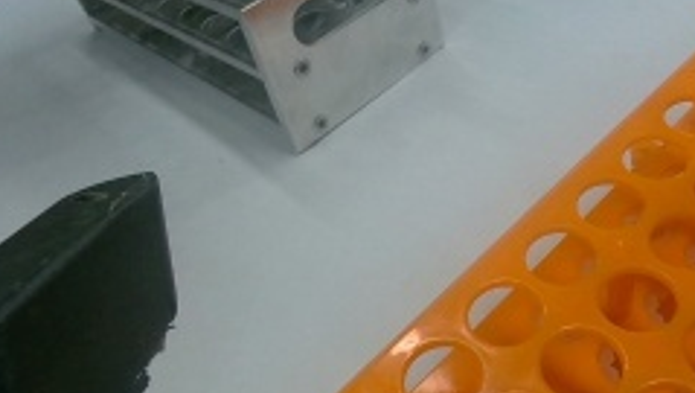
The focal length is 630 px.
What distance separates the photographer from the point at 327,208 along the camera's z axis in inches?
10.55

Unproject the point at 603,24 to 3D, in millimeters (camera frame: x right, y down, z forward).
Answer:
(130, -87, 309)

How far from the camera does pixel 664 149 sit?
0.18 meters

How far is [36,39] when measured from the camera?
468 millimetres

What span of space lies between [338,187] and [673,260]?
0.15 m

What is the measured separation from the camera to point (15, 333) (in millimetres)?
65

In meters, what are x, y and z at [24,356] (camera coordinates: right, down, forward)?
(-0.032, 0.016, 0.066)

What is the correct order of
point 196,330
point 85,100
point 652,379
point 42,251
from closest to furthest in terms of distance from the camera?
point 42,251 → point 652,379 → point 196,330 → point 85,100

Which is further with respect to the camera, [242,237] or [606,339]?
[242,237]

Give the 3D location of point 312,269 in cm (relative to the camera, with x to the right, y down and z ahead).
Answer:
(-1.3, 2.8, 24.6)

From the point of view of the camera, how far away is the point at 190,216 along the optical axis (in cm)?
28.7

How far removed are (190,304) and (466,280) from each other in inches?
5.07

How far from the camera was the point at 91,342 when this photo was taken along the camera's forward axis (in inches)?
2.97

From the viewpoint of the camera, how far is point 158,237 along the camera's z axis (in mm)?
88

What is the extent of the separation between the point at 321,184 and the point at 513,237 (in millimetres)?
127

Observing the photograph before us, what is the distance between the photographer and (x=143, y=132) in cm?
34.8

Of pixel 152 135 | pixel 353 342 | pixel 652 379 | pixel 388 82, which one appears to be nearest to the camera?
pixel 652 379

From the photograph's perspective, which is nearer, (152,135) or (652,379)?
(652,379)

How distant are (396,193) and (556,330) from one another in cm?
12.8

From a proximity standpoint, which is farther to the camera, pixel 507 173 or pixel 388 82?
pixel 388 82

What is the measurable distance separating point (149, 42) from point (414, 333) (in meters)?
0.29

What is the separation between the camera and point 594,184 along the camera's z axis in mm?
172

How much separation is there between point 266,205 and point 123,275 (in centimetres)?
19.9
